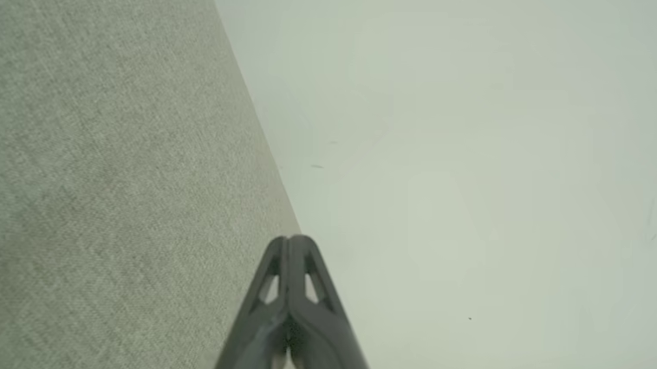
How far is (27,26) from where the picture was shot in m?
0.14

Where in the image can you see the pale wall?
(551, 166)

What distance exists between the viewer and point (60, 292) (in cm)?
13.1

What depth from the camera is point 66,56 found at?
15.7 centimetres

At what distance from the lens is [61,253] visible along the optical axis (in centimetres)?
13.4

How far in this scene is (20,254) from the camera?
11.9 cm

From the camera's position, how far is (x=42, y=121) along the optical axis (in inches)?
5.43

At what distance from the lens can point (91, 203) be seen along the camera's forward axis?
153mm

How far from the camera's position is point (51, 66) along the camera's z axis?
5.82 inches
